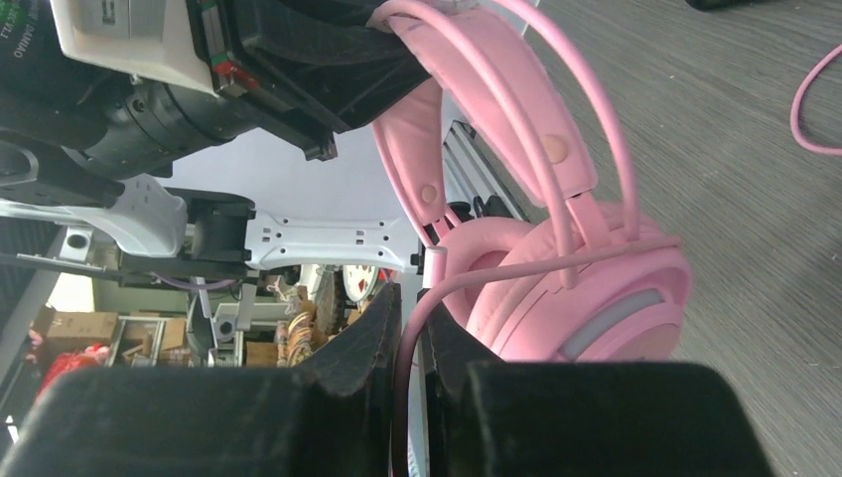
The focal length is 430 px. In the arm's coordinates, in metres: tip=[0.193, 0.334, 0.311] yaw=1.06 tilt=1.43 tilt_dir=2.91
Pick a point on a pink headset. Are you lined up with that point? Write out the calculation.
Pink headset: at (565, 288)
Going straight down, the gripper lands at: (826, 349)
Offset right in the image ≈ 0.015 m (as if seen from straight overhead; perspective puts the point's pixel left of the landing spot)
Offset up in the image ≈ 0.006 m
Image right, in the arm's axes = (cos(yaw), sin(yaw)) = (cos(1.06), sin(1.06)) = (0.489, 0.872)
Image up, in the arm's axes = (-sin(yaw), cos(yaw)) = (-0.872, 0.489)
Move = offset right · image right + offset up · image up = 0.015 · (0.489, 0.872) + 0.006 · (-0.872, 0.489) = (0.002, 0.016) m
Goal = tip + move = (0.193, 0.334) + (0.002, 0.016) = (0.195, 0.350) m
Distance to move = √(0.002² + 0.016²) = 0.016 m
Lined up (within 0.02 m)? 0.016 < 0.02, so yes
